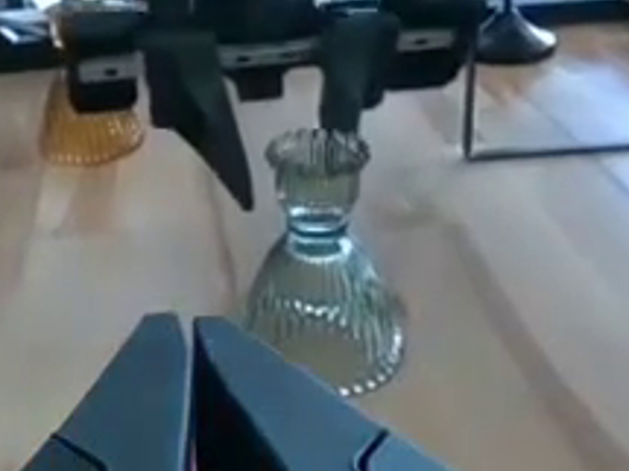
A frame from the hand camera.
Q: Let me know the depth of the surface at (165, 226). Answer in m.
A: 0.507 metres.
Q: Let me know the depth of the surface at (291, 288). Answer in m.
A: 0.392 metres.
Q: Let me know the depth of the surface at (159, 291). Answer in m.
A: 0.451 metres.
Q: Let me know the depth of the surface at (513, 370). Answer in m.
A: 0.401 metres.
